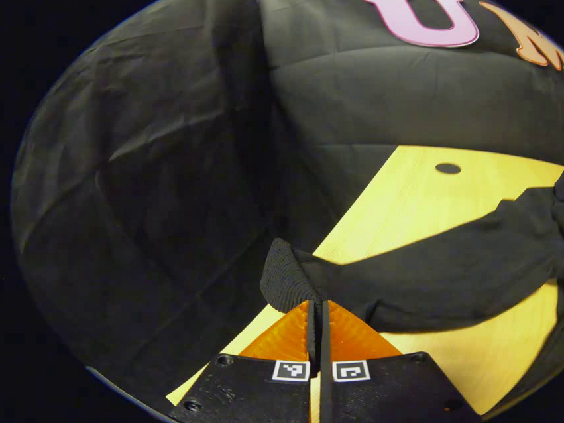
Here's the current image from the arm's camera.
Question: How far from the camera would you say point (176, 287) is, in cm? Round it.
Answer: Roughly 41 cm

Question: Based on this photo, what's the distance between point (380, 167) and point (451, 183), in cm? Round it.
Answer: Roughly 32 cm

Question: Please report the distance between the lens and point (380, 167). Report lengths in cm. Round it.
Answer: Roughly 61 cm

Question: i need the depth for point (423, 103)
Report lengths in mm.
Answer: Roughly 399 mm

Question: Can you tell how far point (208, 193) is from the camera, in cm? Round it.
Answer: Roughly 48 cm

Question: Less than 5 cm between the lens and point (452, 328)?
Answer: No

